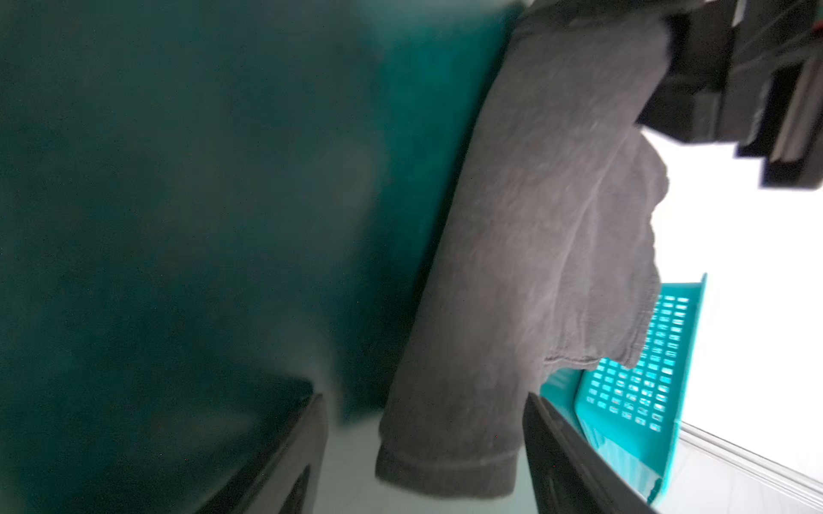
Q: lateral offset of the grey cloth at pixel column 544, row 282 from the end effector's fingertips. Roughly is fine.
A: Maybe 5 centimeters to the right.
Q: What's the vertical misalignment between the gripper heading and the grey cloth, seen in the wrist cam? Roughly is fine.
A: Jog 3 centimeters up.
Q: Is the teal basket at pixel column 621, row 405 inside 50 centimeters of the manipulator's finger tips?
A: Yes
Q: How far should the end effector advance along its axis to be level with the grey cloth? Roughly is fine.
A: 3 centimeters.
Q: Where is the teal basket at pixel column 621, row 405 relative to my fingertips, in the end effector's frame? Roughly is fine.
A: Go 25 centimeters to the right, 22 centimeters down and 17 centimeters forward.
